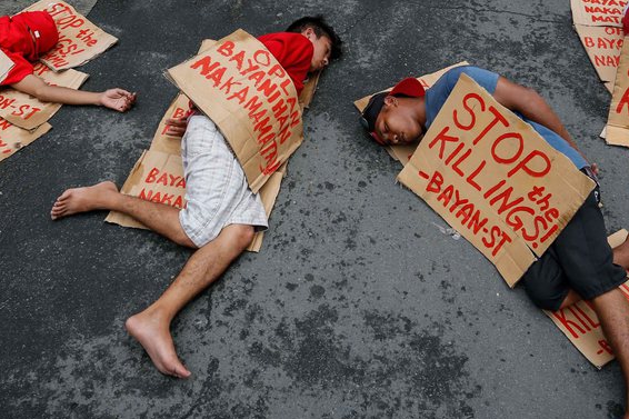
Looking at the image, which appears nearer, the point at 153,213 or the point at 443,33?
the point at 153,213

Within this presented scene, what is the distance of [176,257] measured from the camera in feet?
6.96

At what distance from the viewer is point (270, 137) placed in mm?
2241

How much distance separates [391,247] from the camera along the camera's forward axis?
2189 mm

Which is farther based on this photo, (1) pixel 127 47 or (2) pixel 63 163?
(1) pixel 127 47

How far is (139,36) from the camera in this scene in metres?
2.91

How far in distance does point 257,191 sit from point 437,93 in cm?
78

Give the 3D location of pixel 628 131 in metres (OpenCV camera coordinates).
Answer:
(1.31, -0.33, 2.53)

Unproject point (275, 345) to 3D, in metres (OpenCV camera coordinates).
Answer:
(-0.13, 0.44, 1.94)

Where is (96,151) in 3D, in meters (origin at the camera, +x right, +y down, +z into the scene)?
(-0.92, -0.25, 2.43)

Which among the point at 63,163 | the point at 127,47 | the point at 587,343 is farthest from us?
the point at 127,47

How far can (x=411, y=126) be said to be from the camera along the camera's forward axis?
234cm

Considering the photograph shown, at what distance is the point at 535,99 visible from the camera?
87.8 inches

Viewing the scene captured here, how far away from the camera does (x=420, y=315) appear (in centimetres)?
202

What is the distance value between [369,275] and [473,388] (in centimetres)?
50

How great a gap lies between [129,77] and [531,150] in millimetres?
1810

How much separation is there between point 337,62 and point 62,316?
1.68 m

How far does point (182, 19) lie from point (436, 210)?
167 cm

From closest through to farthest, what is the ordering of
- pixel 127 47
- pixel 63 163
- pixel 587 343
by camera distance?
pixel 587 343 → pixel 63 163 → pixel 127 47

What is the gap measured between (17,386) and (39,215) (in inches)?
26.8

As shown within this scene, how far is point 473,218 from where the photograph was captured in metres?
2.18

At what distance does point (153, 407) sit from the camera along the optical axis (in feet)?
5.89
